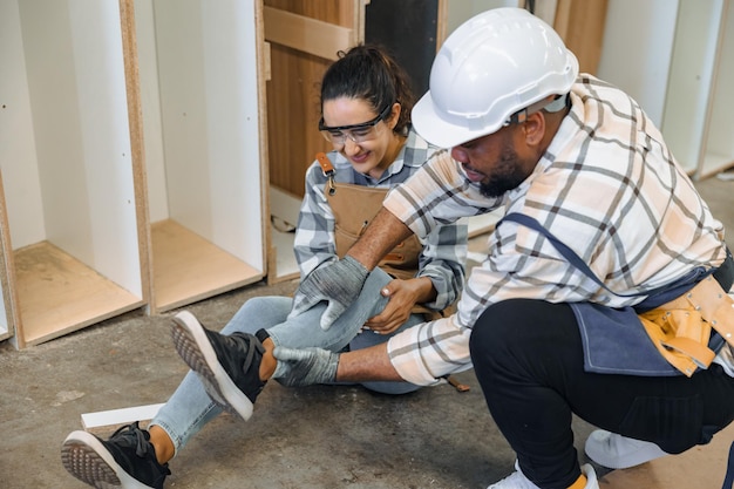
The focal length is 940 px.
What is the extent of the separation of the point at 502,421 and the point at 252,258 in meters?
1.25

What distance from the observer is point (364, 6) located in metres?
2.54

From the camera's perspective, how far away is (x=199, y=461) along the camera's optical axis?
75.2 inches

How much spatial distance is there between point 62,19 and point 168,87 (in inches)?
19.1

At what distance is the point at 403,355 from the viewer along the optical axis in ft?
5.65

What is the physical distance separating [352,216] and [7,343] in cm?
94

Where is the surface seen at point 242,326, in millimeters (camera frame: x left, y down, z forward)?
(266, 175, 2008)

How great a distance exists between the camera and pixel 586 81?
1754 mm

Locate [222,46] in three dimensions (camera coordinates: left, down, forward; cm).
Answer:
(39, -54, 255)

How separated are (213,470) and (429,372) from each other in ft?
1.66

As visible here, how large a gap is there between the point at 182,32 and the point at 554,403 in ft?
5.39

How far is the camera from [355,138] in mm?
1965

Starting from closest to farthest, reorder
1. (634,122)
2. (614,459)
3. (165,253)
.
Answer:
(634,122) → (614,459) → (165,253)

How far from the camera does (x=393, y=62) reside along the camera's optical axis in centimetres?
202

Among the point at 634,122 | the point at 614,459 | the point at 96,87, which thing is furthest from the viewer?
the point at 96,87

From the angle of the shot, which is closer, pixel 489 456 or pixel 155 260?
pixel 489 456

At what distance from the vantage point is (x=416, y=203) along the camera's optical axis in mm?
1907

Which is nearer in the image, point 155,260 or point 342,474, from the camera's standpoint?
point 342,474

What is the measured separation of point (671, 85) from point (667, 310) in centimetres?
215

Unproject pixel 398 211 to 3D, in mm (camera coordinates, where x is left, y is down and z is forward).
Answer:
(-63, -67, 1916)

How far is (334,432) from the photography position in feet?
6.68

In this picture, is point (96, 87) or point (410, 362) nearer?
point (410, 362)

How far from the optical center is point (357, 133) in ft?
6.42
